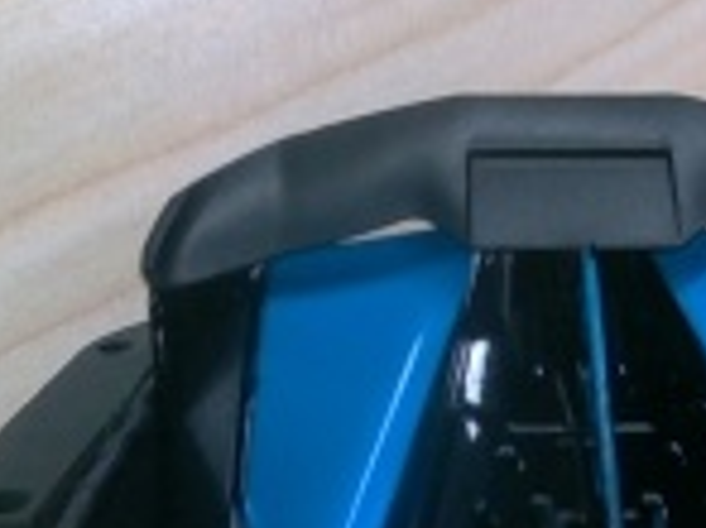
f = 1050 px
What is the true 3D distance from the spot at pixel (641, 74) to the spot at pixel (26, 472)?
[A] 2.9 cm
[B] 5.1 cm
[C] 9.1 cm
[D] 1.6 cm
[C]
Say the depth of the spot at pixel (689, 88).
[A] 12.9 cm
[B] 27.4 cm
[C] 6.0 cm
[A]
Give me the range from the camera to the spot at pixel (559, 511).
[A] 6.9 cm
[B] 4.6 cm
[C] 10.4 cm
[A]
